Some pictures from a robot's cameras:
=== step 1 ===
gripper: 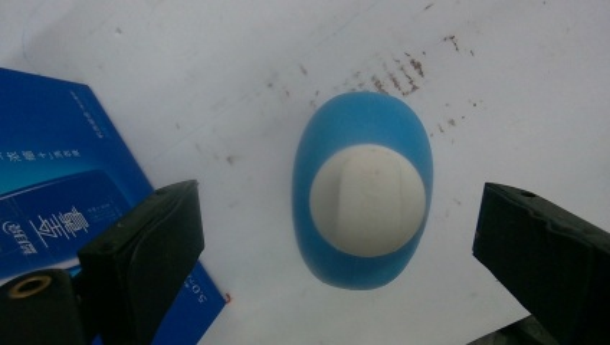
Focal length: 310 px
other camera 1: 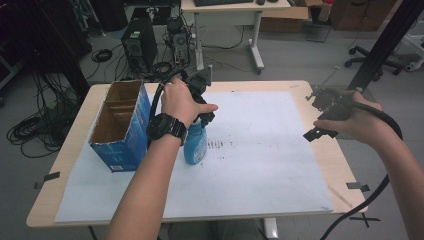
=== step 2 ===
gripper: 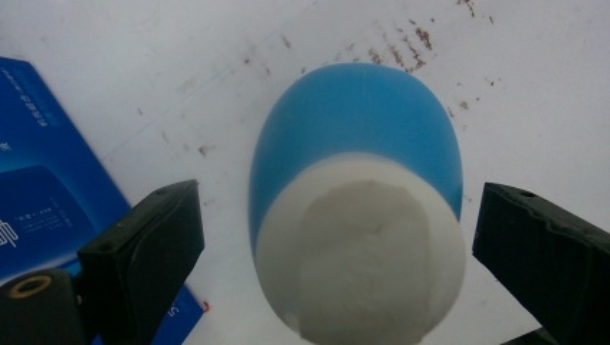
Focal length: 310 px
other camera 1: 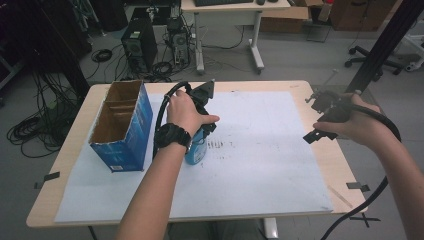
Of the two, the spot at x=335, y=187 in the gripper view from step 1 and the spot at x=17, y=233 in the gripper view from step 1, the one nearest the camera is the spot at x=335, y=187 in the gripper view from step 1.
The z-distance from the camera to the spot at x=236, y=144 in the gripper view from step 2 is 24 cm.
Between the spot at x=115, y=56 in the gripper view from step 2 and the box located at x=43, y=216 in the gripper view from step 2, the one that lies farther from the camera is the spot at x=115, y=56 in the gripper view from step 2.
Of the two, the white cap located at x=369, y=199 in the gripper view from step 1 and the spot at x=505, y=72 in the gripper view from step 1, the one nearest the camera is the white cap located at x=369, y=199 in the gripper view from step 1.
